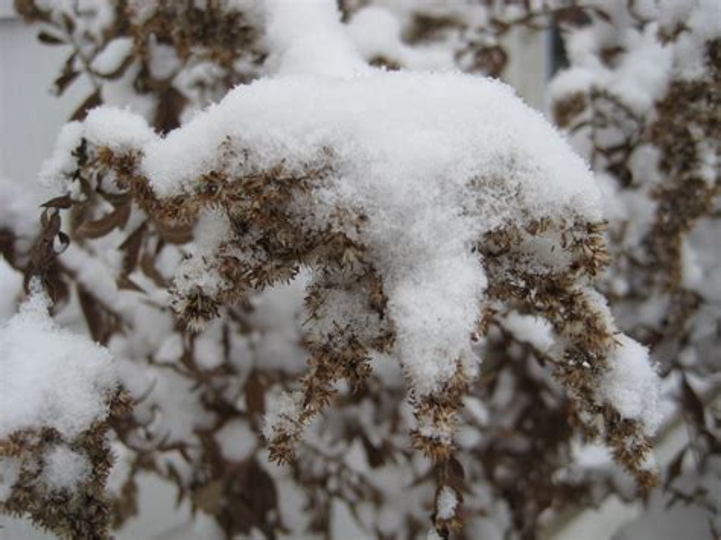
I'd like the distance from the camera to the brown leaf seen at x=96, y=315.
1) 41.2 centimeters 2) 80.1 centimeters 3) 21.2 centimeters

1)

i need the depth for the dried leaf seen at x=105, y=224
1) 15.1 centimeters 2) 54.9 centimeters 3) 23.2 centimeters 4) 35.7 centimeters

4)

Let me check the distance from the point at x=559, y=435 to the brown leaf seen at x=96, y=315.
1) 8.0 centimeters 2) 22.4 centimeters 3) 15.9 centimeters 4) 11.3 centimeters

2)

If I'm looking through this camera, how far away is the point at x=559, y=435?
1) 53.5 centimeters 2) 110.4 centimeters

1)

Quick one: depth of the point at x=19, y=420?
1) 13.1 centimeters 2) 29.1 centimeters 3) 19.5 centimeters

2)

